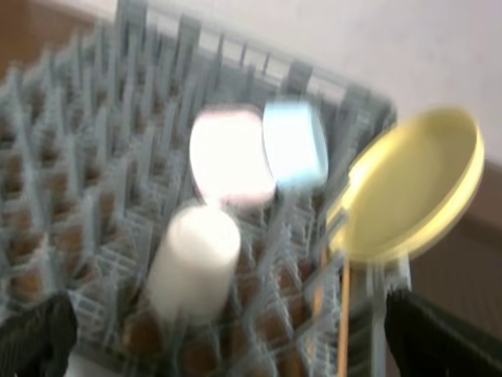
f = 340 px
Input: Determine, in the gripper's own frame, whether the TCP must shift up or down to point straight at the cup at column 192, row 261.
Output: Down
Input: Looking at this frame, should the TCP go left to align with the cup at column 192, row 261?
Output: Yes
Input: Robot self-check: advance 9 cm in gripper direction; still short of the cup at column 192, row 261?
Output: Yes
